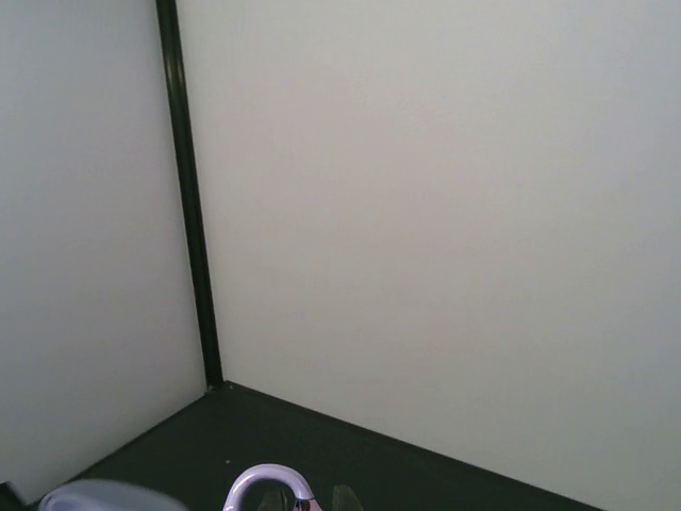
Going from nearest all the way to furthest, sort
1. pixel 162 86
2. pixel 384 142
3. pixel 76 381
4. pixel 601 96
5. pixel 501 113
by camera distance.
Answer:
pixel 601 96, pixel 501 113, pixel 384 142, pixel 76 381, pixel 162 86

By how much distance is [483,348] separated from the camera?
70.6 cm

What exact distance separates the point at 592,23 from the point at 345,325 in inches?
21.83

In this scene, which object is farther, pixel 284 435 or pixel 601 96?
pixel 284 435

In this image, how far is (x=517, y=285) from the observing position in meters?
0.657

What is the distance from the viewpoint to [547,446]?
0.695m

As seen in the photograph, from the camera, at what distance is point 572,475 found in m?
0.686

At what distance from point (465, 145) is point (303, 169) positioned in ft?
0.897

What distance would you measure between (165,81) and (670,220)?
839 mm

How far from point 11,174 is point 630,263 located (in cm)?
86.0

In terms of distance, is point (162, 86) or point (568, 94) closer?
point (568, 94)

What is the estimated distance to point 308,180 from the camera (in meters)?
0.786

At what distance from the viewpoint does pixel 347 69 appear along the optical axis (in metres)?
0.696

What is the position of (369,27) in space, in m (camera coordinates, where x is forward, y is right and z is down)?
(0.662, 0.041, -0.326)

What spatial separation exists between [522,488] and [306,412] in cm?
39.2

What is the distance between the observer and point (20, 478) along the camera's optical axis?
2.343 feet

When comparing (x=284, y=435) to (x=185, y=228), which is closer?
(x=284, y=435)

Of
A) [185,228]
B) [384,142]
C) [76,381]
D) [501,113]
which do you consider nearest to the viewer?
[501,113]

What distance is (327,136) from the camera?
2.439 feet

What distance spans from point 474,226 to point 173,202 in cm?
59.3

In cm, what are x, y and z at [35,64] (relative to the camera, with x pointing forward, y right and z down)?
(66.5, -46.9, -29.5)

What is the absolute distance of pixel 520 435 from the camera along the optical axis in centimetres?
71.3

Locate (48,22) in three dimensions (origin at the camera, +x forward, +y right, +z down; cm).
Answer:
(67.2, -45.3, -36.2)
